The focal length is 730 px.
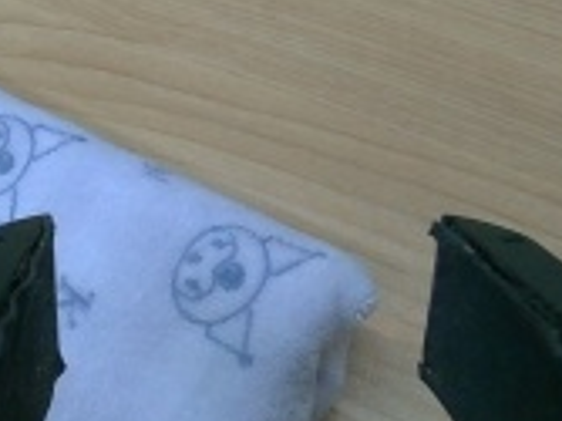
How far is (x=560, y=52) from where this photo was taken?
205 mm

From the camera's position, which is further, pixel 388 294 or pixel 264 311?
pixel 388 294

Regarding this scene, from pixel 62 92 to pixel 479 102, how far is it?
11.2cm

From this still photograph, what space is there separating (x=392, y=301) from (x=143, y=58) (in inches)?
3.93

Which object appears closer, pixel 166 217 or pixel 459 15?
pixel 166 217

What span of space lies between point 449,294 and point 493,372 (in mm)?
13

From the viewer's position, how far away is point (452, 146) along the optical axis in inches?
7.43

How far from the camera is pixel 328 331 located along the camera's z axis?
0.434 ft

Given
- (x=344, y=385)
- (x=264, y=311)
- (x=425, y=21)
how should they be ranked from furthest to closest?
(x=425, y=21), (x=344, y=385), (x=264, y=311)

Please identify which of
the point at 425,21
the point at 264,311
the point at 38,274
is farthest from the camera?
the point at 425,21

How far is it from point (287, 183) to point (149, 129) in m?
0.041

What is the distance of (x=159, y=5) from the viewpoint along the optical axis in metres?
0.221

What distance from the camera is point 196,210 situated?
0.476 ft

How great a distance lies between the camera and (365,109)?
19.6 centimetres

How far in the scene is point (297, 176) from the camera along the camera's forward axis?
18.5 centimetres

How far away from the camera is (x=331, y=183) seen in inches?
7.21

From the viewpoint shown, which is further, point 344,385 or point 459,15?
point 459,15

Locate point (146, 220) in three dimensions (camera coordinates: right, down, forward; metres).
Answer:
(-0.027, 0.002, 0.144)

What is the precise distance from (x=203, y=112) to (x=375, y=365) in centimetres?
8.1

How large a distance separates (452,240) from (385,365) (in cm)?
6.6

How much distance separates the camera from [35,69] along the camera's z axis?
20.8cm

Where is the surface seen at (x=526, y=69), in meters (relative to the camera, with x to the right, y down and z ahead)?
(0.063, -0.037, 0.202)

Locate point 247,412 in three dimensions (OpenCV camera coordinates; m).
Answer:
(-0.006, 0.034, 0.124)
